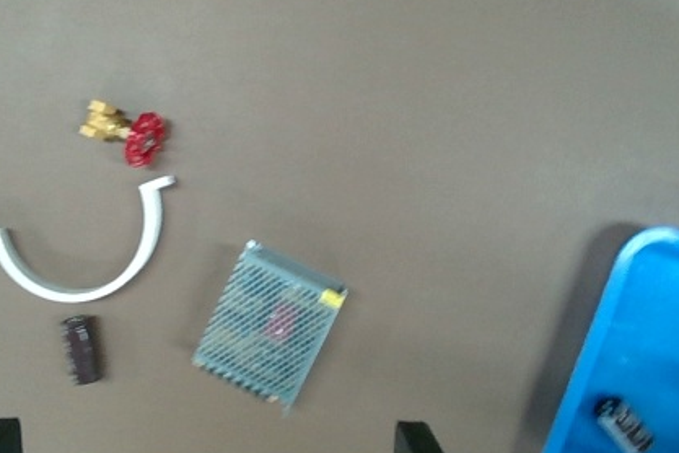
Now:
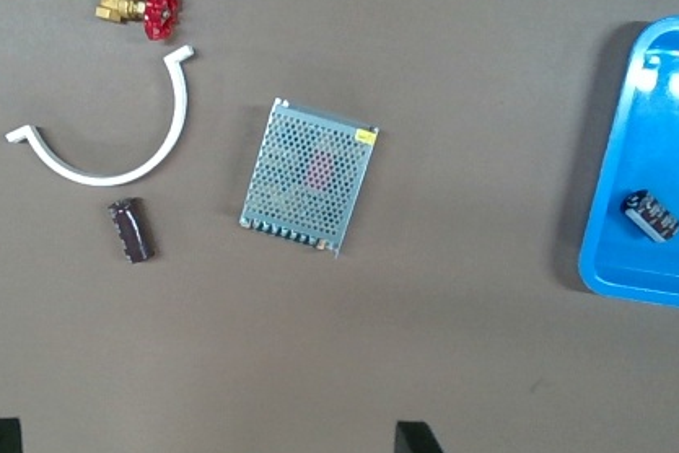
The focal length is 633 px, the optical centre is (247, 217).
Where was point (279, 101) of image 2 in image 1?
[252, 244]
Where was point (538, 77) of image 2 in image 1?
[521, 262]
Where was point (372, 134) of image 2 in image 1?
[339, 296]
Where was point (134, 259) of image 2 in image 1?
[80, 380]
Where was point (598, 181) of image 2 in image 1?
[571, 378]
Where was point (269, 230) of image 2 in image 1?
[221, 374]
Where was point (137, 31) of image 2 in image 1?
[120, 153]
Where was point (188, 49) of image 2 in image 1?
[167, 179]
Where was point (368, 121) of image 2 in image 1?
[340, 278]
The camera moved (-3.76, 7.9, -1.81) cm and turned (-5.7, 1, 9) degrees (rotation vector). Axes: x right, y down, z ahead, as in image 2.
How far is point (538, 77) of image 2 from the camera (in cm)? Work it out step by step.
Match in image 1: (521, 262)
Lens distortion: small
With the camera's turn undone = (521, 262) rotated by (5.7, -1, -9) degrees = (507, 157)
Disparity in y = 157 − 77 = 80 px
Pixels from centre = 157 − 217 = -60 px
Depth = (focal length × move down − pixels from centre × move ahead) ÷ disparity = (633 × 7.9 − (-60) × (-1.81)) ÷ 80 = (5000.7 − 108.6) ÷ 80 = 4892.1 ÷ 80 = 61.2 cm
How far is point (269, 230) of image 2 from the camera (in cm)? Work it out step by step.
Match in image 1: (221, 374)
Lens distortion: small
With the camera's turn undone = (221, 374) rotated by (5.7, -1, -9) degrees = (230, 312)
Disparity in y = 312 − 230 = 82 px
Pixels from centre = 312 − 217 = 95 px
Depth = (focal length × move down − pixels from centre × move ahead) ÷ disparity = (633 × 7.9 − 95 × (-1.81)) ÷ 82 = (5000.7 − (-171.95)) ÷ 82 = 5172.65 ÷ 82 = 63.1 cm
